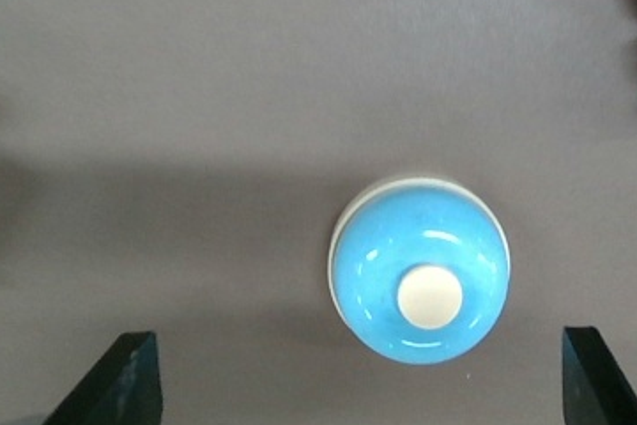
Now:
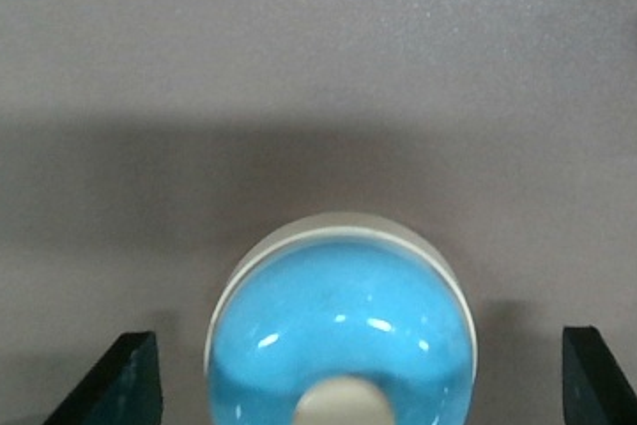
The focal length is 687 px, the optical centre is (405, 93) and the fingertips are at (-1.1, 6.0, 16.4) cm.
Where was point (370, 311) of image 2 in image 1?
[444, 228]
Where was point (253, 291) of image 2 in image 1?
[363, 220]
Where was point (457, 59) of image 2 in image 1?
[499, 70]
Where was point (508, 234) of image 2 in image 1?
[531, 190]
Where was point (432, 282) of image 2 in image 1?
[481, 215]
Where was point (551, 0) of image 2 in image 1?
[564, 32]
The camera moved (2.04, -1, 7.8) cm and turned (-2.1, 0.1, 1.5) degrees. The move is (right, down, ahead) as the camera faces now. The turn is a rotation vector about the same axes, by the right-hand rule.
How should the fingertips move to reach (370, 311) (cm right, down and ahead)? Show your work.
Same point in image 1: (444, 228)
Lens distortion: small
Corrected for the turn = (444, 228) rotated by (2.1, -0.1, -1.5) degrees = (446, 201)
Parallax in y = 201 - 311 = -110 px
Pixels from centre = 201 - 93 = 108 px
Depth = (focal length * move down - pixels from centre * move ahead) / parallax = (687 * (-1) - 108 * 7.8) / (-110) = (-687 - 842.4) / (-110) = -1529.4 / (-110) = 13.9 cm
Right of the camera = (x - centre x) * depth / focal length = (370 - 405) * 13.9 / 687 = -0.7 cm
Down from the camera = (y - centre y) * depth / focal length = (311 - 93) * 13.9 / 687 = 4.4 cm
Offset = (right, down, depth) - fingertips = (-0.7, 4.4, 13.9) - (-1.1, 6.0, 16.4) = (0.4, -1.6, -2.5) cm
Between the fingers? no
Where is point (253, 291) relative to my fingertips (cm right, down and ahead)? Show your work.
Same point in image 1: (363, 220)
Lens distortion: small
Corrected for the turn = (363, 220) rotated by (2.1, -0.1, -1.5) degrees = (365, 195)
Parallax in x = 365 - 253 = 112 px
Pixels from centre = 365 - 405 = -40 px
Depth = (focal length * move right - pixels from centre * move ahead) / parallax = (687 * 2.04 - (-40) * 7.8) / 112 = (1401.48 - (-312)) / 112 = 1713.48 / 112 = 15.3 cm
Right of the camera = (x - centre x) * depth / focal length = (253 - 405) * 15.3 / 687 = -3.4 cm
Down from the camera = (y - centre y) * depth / focal length = (291 - 93) * 15.3 / 687 = 4.4 cm
Offset = (right, down, depth) - fingertips = (-3.4, 4.4, 15.3) - (-1.1, 6.0, 16.4) = (-2.3, -1.6, -1.1) cm
Between the fingers? maybe
